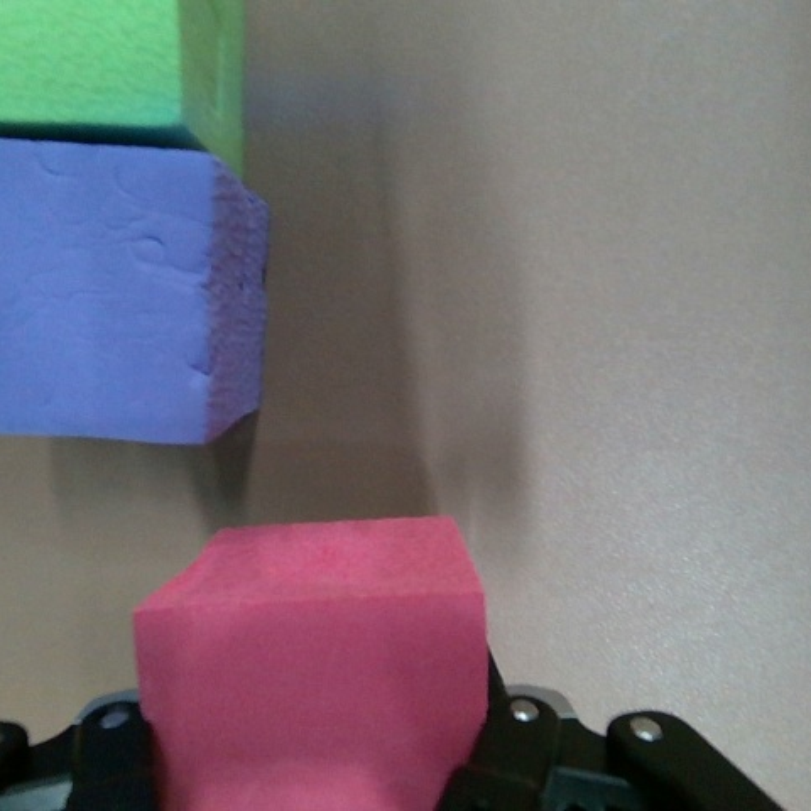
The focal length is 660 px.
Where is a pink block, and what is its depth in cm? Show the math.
Location: (311, 659)
Edge pixels: (139, 679), (487, 660)
Size in pixels = √((487 - 139)² + (679 - 660)²) = 349 px
Physical size ≈ 6.4 cm
Distance from the camera = focal length × physical size / size in pixels = 660 × 6.4 / 349 = 12.1 cm
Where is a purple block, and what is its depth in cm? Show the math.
Location: (93, 274)
Edge pixels: (77, 434), (92, 146)
Size in pixels = √((92 - 77)² + (434 - 146)²) = 288 px
Physical size ≈ 5.8 cm
Distance from the camera = focal length × physical size / size in pixels = 660 × 5.8 / 288 = 13.3 cm
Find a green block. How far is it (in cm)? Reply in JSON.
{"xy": [100, 71], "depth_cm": 12.6}
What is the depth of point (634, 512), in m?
0.180
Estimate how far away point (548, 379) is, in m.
0.179
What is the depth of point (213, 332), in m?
0.139
